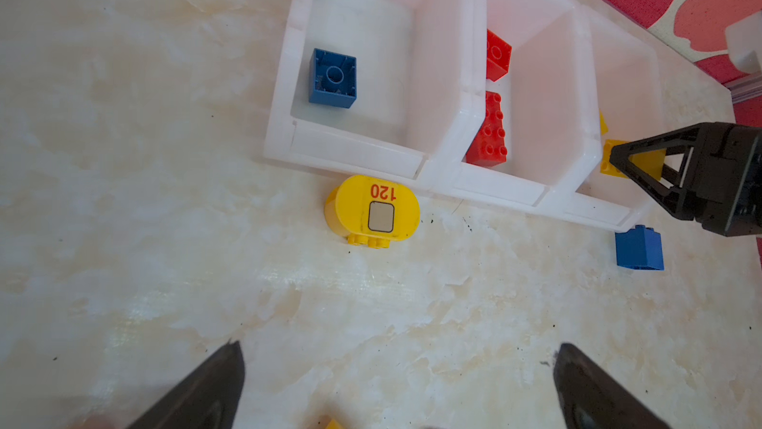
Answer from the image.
Prompt: Along the approach direction, how far must the gripper still advance to reach the rounded yellow lego near column 371, row 208? (in cm) Digits only.
Response: 12.6

Prompt: From the gripper's perspective, how far above or below its aim is the blue cube brick near column 333, row 86? (in cm) Digits only. Positive means down.
Response: -3.6

Prompt: How far is the blue cube brick near column 333, row 86 displaced sideways from the gripper fingers? (in cm) Digits only. Count right as positive.
Response: -4.5

Prompt: Test item: indicate whether the rounded yellow lego near column 371, row 208 is located left or right of the gripper.
Response: left

Prompt: What's the z-distance of the blue cube brick near column 333, row 86 from the camera? (in cm) Digits only.
Response: 23.7

